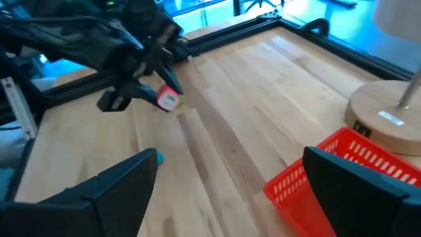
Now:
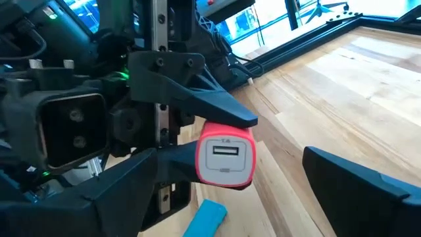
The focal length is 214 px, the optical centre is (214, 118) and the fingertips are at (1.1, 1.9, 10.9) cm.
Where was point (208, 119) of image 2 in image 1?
[166, 83]
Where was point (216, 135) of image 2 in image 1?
[169, 92]
